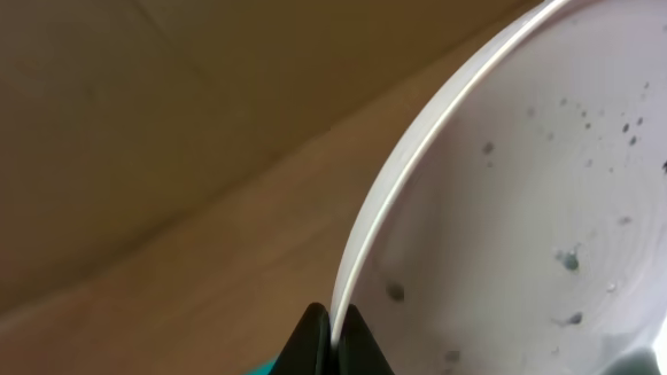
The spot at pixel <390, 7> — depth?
0.437 m

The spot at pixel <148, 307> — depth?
0.493 m

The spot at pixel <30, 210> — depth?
0.474 m

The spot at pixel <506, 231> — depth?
0.094 m

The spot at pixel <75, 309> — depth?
0.559 m

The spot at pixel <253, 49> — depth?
0.413 m

